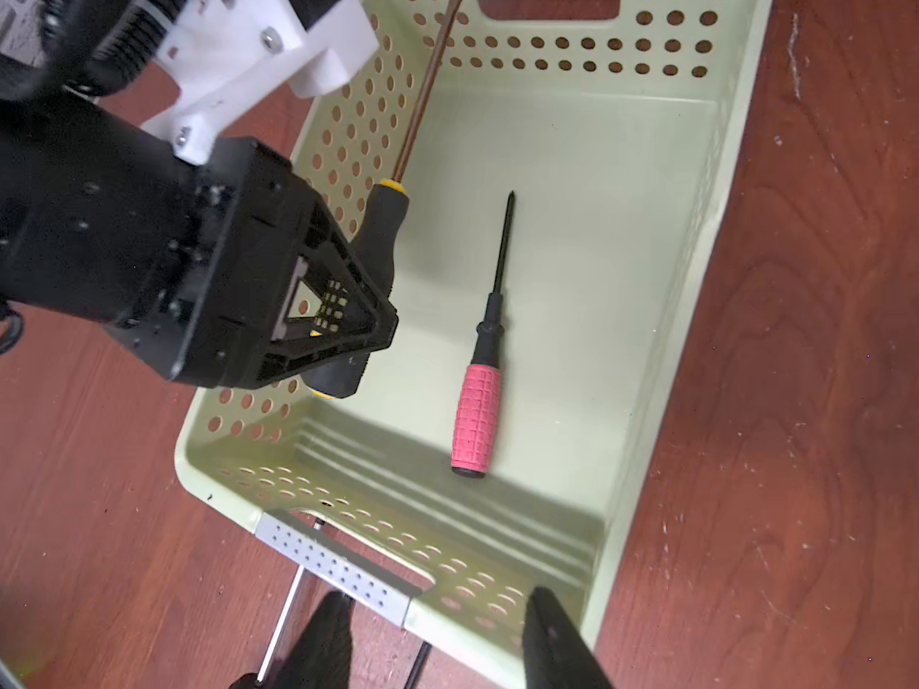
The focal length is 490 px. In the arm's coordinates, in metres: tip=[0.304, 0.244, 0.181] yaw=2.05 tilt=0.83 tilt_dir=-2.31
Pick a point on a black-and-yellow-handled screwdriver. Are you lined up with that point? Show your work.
Black-and-yellow-handled screwdriver: pixel (378, 232)
Where the gripper would land if lowered vertically: (566, 552)
Offset right in the image ~ -0.057 m
Offset up in the image ~ 0.123 m
Image right, in the arm's axes = (cos(yaw), sin(yaw)) = (cos(2.05), sin(2.05)) = (-0.461, 0.887)
Image up, in the arm's axes = (-sin(yaw), cos(yaw)) = (-0.887, -0.461)
Move = offset right * image right + offset up * image up = -0.057 * (-0.461, 0.887) + 0.123 * (-0.887, -0.461) = (-0.083, -0.107) m
New position = tip + move = (0.304, 0.244) + (-0.083, -0.107) = (0.221, 0.137) m
Length of the move = sqrt((-0.083)**2 + (-0.107)**2) = 0.135 m
Lined up (within 0.02 m)? 0.135 >= 0.02, so no
